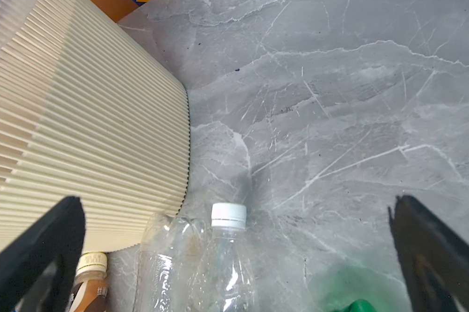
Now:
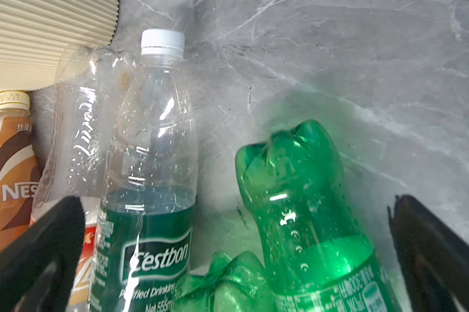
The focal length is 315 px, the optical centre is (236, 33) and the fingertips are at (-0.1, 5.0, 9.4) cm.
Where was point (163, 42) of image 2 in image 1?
[230, 215]
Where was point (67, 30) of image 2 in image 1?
[150, 200]
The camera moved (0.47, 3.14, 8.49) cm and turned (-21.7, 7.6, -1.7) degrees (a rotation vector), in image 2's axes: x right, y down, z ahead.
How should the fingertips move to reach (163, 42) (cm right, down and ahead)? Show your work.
Same point in image 1: (230, 215)
Lens distortion: small, but non-square pixels can throw off triangulation
Depth ≈ 22.8 cm
Right of the camera = (x - centre x) * depth / focal length = (163 - 236) * 22.8 / 315 = -5.3 cm
Down from the camera = (y - centre y) * depth / focal length = (42 - 33) * 22.8 / 315 = 0.7 cm
Offset = (right, down, depth) - fingertips = (-5.3, 0.7, 22.8) - (-0.1, 5.0, 9.4) = (-5.2, -4.3, 13.4) cm
Between the fingers? no
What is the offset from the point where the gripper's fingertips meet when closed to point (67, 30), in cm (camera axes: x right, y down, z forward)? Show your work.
Same point in image 1: (150, 200)
Lens distortion: small
Without the rotation = (150, 200) rotated by (21.7, -7.6, 1.7) degrees = (113, 68)
Disparity in x = 113 - 67 = 46 px
Pixels from centre = 113 - 236 = -123 px
Depth = (focal length * move right - pixels from centre * move ahead) / disparity = (315 * 0.47 - (-123) * 8.49) / 46 = (148.05 - (-1044.27)) / 46 = 1192.32 / 46 = 25.9 cm
Right of the camera = (x - centre x) * depth / focal length = (67 - 236) * 25.9 / 315 = -13.9 cm
Down from the camera = (y - centre y) * depth / focal length = (30 - 33) * 25.9 / 315 = -0.2 cm
Offset = (right, down, depth) - fingertips = (-13.9, -0.2, 25.9) - (-0.1, 5.0, 9.4) = (-13.8, -5.2, 16.5) cm
Between the fingers? no
